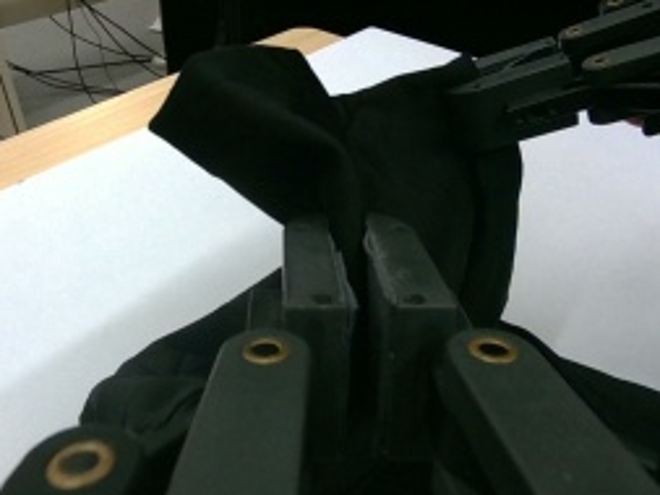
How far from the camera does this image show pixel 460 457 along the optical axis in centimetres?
7.2

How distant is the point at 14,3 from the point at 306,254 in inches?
65.82

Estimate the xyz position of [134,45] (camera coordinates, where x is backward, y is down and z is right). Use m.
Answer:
(-2.013, -0.746, -0.723)

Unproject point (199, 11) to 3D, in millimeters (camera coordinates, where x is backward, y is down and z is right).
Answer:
(-1369, -590, -326)

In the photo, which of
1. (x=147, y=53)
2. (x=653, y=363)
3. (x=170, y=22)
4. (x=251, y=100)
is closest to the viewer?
(x=251, y=100)

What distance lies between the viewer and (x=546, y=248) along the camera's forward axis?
0.34 metres

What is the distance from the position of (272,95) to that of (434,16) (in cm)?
112.6

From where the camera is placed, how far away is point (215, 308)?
11.27 inches

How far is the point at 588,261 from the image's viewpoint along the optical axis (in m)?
0.34

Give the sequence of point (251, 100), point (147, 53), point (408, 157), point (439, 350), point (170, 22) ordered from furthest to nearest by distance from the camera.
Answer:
point (147, 53) → point (170, 22) → point (408, 157) → point (251, 100) → point (439, 350)

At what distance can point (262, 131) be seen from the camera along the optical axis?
12.1 cm

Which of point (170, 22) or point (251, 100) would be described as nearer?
point (251, 100)

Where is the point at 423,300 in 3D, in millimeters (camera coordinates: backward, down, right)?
(-82, 8, 13)

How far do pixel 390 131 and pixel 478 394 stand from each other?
0.416ft

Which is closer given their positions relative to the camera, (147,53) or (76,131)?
(76,131)

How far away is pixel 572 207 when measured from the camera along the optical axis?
1.232ft

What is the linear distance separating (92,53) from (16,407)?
6.708 feet

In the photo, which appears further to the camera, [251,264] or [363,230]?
[251,264]

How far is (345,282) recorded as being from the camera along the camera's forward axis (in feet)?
0.29

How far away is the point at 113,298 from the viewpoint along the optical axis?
289 millimetres

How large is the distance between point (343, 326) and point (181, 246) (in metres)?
0.26

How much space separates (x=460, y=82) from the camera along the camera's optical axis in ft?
0.63

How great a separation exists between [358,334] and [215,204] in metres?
0.27
